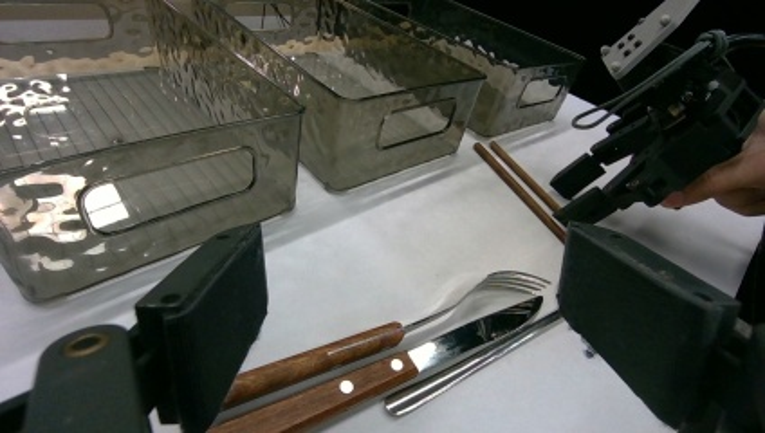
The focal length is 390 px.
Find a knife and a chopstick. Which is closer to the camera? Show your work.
Knife: pixel (298, 412), depth ≈ 16.4 cm
Chopstick: pixel (479, 148), depth ≈ 38.7 cm
Depths: 16.4 < 38.7
Answer: knife
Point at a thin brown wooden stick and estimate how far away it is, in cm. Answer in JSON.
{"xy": [502, 174], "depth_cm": 35.9}
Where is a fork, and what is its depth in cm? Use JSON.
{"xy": [282, 374], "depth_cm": 17.2}
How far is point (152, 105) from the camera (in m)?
0.338
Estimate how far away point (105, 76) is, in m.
0.362
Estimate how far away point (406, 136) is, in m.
0.327
